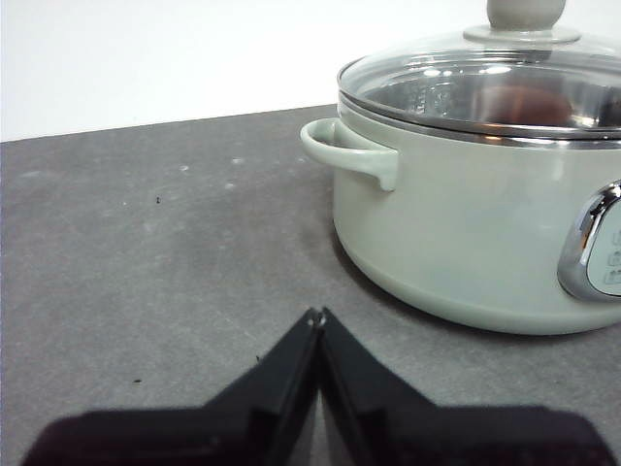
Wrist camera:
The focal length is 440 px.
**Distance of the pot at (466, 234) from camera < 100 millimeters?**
No.

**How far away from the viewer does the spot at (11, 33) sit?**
595 millimeters.

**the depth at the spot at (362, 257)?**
303 millimeters.

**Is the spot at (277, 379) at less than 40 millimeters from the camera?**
No.

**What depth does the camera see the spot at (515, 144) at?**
205 millimeters.

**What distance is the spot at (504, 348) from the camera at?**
277 millimeters.

